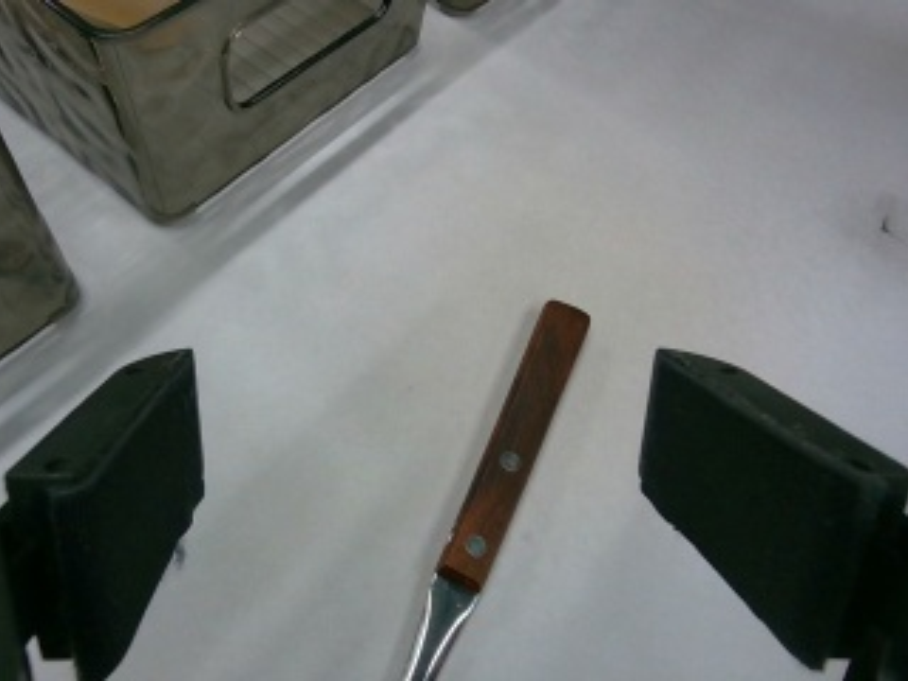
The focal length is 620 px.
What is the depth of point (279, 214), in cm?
22.5
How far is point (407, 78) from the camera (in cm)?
26.5
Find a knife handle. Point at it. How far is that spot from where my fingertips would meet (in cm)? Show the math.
Where the fingertips would meet: pixel (426, 382), depth ≈ 11.4 cm
Knife handle: pixel (557, 341), depth ≈ 20.0 cm
Forward = object depth - fingertip depth = 20.0 - 11.4 = 8.6 cm
Right of the fingertips ≈ 5.0 cm
Down from the fingertips ≈ -0.7 cm
Straight-line distance = √(forward² + right² + down²) = √(8.6² + 5.0² + (-0.7)²) = 10.0 cm
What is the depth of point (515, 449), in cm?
18.1
